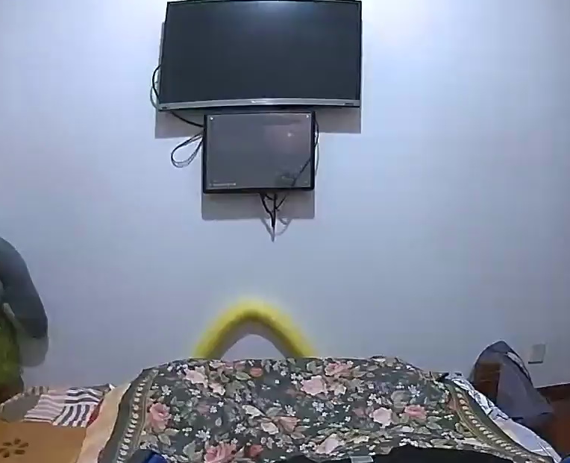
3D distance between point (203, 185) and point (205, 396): 0.92m
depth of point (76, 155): 1.69m
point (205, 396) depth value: 0.89m
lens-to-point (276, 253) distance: 1.75m
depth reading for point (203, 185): 1.65m
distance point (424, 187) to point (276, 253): 0.64m
